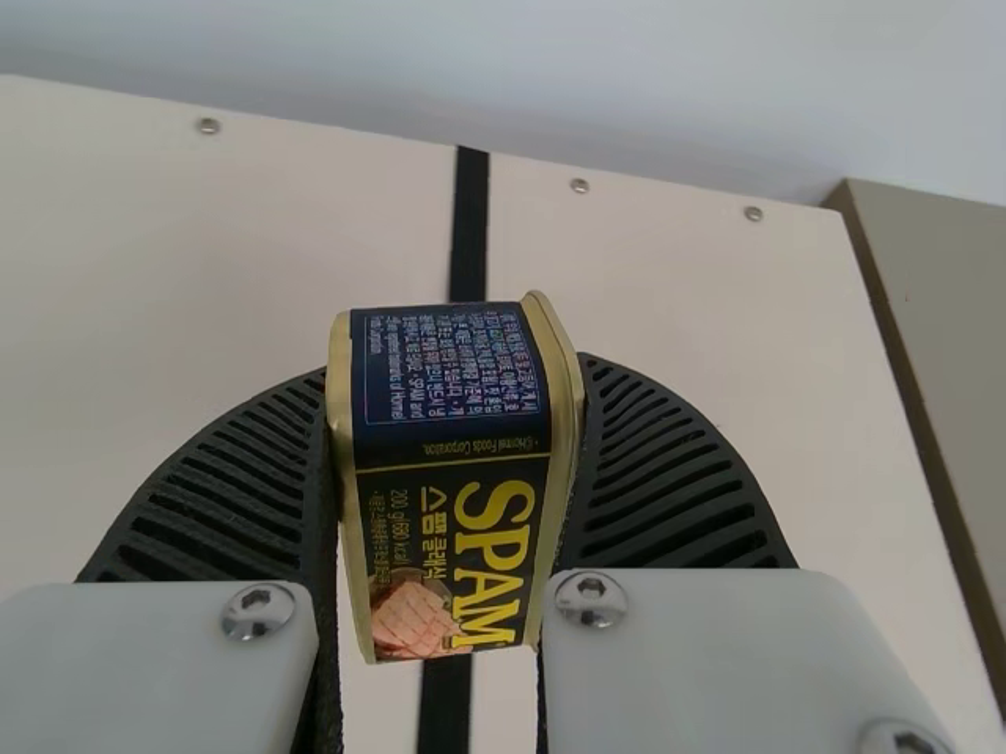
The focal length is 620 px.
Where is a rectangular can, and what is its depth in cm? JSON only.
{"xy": [456, 399], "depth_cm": 10.9}
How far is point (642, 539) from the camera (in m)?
0.08
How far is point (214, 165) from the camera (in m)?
0.38
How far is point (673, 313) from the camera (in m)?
0.41
